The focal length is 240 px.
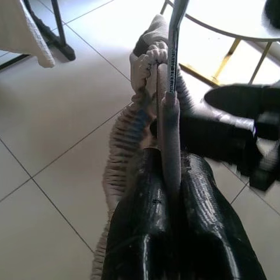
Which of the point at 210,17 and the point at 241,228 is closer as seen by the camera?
the point at 241,228

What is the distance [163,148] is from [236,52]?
1.401 m

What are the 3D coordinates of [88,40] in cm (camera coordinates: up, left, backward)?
(50.2, 25.9, -120.6)

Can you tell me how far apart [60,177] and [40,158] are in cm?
10.8

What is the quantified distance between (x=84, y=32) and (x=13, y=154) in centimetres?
70.9

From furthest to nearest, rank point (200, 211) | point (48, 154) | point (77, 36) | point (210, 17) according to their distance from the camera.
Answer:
1. point (77, 36)
2. point (48, 154)
3. point (210, 17)
4. point (200, 211)

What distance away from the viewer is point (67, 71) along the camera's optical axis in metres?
1.101

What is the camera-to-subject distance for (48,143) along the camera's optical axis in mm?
942

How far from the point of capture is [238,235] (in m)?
0.057

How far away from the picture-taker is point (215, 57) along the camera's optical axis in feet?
4.118

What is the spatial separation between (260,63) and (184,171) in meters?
0.967

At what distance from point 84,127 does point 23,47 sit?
0.357 m

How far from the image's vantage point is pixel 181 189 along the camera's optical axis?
68 mm

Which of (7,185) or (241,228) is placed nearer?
(241,228)

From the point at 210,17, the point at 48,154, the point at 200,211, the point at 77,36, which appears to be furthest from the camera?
the point at 77,36

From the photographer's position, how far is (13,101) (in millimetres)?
1003

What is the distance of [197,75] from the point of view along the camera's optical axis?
46.36 inches

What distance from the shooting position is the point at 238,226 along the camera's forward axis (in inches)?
2.36

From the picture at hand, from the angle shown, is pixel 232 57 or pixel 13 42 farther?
pixel 232 57

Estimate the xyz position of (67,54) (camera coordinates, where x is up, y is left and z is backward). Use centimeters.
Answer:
(39.9, 33.8, -111.8)

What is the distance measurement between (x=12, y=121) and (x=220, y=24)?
2.753 feet

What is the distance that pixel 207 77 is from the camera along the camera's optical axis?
3.874ft

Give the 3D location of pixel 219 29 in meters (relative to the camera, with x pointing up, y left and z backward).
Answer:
(0.312, -0.225, -0.664)
